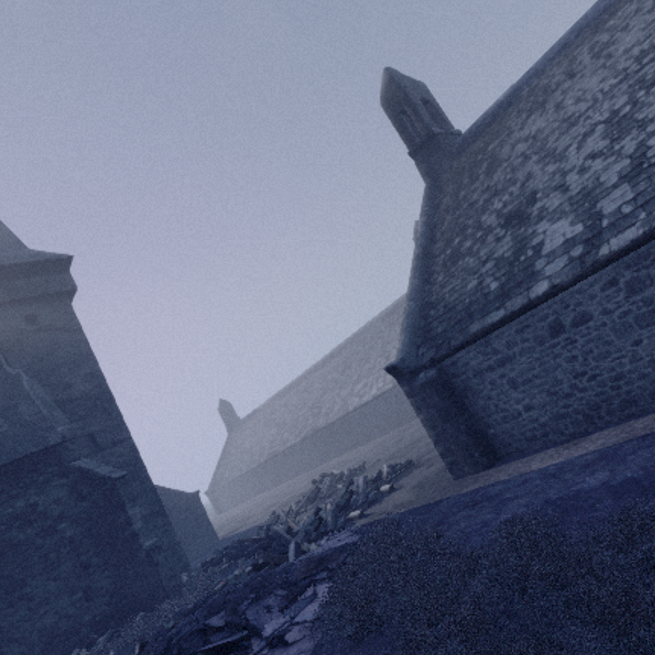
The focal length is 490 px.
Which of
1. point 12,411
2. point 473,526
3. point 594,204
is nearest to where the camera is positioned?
point 473,526

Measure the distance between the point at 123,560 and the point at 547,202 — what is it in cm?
1737

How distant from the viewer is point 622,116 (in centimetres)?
950

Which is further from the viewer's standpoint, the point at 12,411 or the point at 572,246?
the point at 12,411

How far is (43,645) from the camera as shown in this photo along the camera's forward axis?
16.0 meters

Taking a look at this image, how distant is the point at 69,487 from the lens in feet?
59.5

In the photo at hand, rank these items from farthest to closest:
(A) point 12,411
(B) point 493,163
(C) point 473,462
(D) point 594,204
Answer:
(A) point 12,411 > (B) point 493,163 > (C) point 473,462 > (D) point 594,204

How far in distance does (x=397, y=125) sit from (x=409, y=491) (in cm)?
1261

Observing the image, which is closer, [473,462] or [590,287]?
[590,287]

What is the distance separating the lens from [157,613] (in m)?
16.8

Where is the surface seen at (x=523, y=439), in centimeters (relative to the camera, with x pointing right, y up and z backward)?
(448, -252, -1070)

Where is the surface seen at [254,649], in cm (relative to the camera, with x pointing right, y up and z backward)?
(-115, -535, -847)

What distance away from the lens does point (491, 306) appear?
10589 millimetres

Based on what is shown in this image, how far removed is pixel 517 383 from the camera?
1043 centimetres

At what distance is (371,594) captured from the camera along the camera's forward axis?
7.48 m

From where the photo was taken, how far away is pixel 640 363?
8.47m

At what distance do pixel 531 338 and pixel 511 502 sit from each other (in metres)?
3.40

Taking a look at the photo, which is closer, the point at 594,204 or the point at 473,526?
the point at 473,526

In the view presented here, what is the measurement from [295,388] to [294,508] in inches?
1234

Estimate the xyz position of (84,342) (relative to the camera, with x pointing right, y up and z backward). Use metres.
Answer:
(-10.67, -0.61, -22.89)

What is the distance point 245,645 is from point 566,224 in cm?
992

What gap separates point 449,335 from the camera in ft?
38.0

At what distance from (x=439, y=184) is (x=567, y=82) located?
5.07 meters
